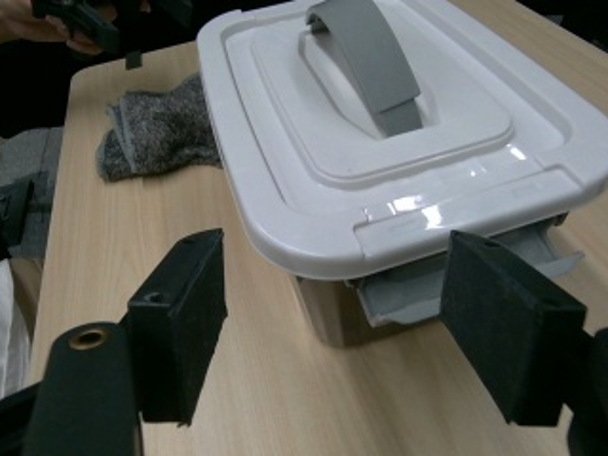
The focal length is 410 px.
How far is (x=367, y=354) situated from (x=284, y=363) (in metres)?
0.054

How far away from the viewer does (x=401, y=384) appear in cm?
25.0

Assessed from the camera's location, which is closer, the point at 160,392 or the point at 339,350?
the point at 160,392

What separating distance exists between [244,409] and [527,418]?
20.4 centimetres

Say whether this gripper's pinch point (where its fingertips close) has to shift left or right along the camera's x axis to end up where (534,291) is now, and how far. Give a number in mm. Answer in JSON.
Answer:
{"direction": "right", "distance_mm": 34}

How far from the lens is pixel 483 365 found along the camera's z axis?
0.281 ft

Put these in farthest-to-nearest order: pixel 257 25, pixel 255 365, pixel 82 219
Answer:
pixel 82 219 > pixel 257 25 > pixel 255 365

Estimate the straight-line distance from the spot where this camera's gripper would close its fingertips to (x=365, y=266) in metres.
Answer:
0.048

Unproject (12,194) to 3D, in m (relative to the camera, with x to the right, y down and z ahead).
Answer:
(-1.023, -0.117, 1.413)

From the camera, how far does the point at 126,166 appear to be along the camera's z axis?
38.6 centimetres

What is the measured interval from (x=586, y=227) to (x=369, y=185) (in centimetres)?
22.6

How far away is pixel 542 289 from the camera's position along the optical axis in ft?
0.242

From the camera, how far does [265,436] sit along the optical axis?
0.781 ft

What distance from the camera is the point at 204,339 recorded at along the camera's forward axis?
8.3 centimetres

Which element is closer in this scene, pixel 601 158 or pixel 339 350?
pixel 601 158

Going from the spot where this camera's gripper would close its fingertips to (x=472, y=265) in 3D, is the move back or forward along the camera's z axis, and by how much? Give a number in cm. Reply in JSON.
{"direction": "back", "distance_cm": 2.3}

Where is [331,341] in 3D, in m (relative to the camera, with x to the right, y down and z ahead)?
(0.018, 0.073, 0.267)

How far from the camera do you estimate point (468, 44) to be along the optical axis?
241mm

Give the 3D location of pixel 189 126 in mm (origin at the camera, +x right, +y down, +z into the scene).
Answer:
(-108, -96, 386)

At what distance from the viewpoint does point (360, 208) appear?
166mm

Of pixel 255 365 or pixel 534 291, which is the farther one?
pixel 255 365

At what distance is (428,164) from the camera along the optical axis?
7.16 inches

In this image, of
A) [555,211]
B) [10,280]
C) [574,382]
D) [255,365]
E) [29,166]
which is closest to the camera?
[574,382]

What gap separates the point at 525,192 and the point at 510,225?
15mm

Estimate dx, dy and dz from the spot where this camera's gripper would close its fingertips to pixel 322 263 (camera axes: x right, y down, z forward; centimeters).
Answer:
(0.1, 0.7, 4.2)

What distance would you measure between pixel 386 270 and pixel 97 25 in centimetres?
32.4

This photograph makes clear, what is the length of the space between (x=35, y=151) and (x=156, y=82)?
140.4 cm
